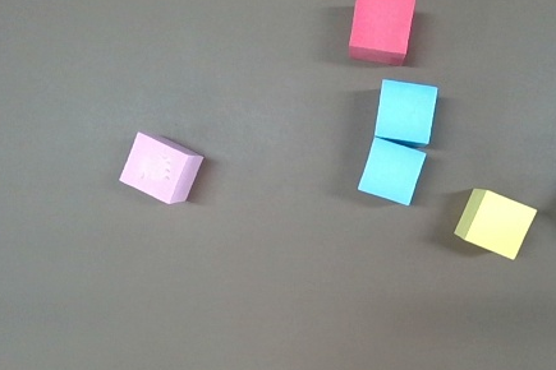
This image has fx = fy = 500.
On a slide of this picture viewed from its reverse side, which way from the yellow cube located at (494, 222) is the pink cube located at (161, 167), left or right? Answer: right
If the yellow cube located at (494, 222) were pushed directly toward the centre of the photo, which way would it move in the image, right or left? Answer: left
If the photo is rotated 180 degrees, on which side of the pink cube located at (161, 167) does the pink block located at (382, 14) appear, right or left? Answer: left
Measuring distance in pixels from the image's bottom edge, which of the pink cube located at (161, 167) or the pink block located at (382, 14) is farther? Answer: the pink block
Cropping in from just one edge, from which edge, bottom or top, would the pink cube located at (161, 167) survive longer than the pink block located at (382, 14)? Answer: top
